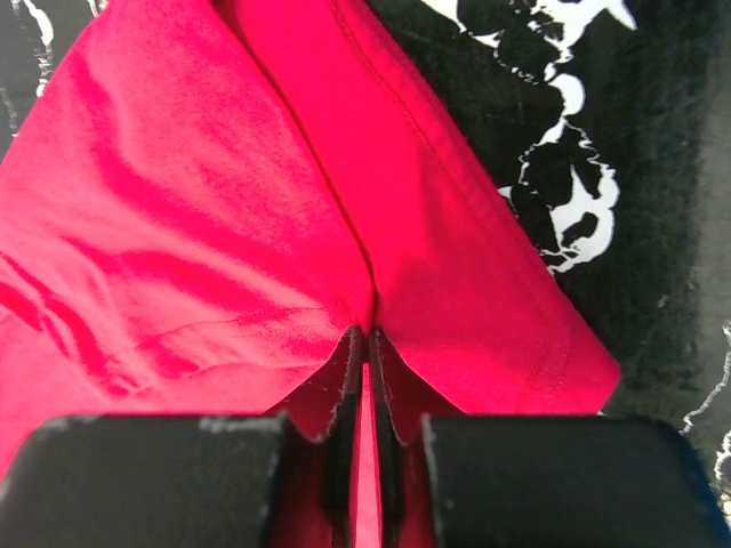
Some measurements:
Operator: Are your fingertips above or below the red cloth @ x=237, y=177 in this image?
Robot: Below.
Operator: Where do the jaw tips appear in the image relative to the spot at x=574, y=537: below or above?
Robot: Above.
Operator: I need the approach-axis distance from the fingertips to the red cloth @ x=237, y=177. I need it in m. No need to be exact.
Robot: Approx. 0.03 m.
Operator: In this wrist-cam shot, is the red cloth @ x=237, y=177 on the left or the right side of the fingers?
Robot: Left.
